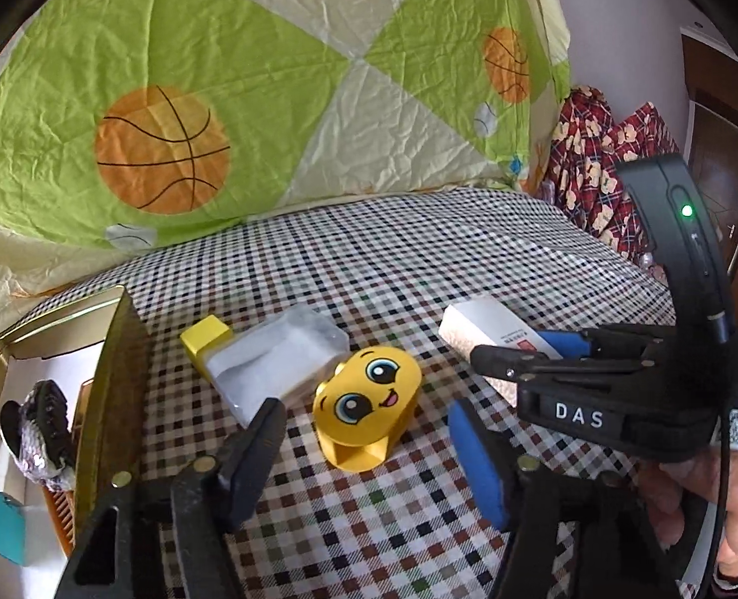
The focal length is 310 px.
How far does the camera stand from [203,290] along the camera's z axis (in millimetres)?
256

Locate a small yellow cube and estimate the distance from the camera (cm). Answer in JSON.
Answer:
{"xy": [205, 336], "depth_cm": 16.8}

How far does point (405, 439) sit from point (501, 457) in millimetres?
84

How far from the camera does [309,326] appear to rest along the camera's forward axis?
18.6 centimetres

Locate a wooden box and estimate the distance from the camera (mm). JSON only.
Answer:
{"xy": [113, 383], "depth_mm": 121}

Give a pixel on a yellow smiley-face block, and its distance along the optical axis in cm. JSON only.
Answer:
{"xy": [367, 407], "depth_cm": 13.0}

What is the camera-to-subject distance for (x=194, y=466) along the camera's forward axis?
0.064 metres

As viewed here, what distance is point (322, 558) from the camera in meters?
0.095

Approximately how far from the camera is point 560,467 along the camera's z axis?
126mm

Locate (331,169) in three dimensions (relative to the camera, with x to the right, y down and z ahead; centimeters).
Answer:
(-4.8, -17.0, 37.0)

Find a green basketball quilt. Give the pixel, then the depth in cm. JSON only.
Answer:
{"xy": [225, 109], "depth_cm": 25.8}

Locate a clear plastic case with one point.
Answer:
[281,364]

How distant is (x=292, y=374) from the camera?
16.1cm

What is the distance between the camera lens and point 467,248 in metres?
0.329

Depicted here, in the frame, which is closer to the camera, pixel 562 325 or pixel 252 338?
pixel 252 338

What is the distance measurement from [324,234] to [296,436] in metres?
0.242

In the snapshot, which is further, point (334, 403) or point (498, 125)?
point (498, 125)

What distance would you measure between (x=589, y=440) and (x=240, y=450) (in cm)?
11.4

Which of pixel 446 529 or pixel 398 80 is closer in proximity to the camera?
pixel 446 529

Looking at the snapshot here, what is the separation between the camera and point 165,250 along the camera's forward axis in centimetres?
32.8

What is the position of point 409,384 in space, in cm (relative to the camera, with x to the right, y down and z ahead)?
(1.9, 4.0, 14.0)

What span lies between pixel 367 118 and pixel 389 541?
423 mm
